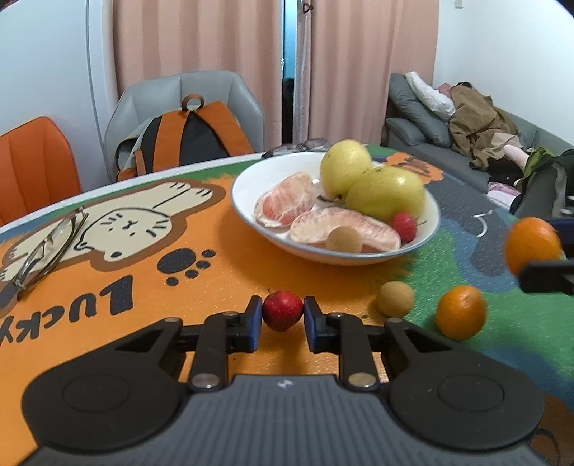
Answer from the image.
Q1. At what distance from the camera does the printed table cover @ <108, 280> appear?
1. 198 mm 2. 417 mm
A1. 1

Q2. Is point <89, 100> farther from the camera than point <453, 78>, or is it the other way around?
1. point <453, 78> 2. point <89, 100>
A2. 1

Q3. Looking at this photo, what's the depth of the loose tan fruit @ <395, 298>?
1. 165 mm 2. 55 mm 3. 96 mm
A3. 1

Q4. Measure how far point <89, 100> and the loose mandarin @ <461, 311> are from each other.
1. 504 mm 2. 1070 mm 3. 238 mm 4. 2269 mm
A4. 2

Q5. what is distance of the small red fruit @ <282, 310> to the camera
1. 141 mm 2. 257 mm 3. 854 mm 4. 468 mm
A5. 1

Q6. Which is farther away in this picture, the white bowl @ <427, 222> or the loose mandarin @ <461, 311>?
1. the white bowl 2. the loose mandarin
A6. 1

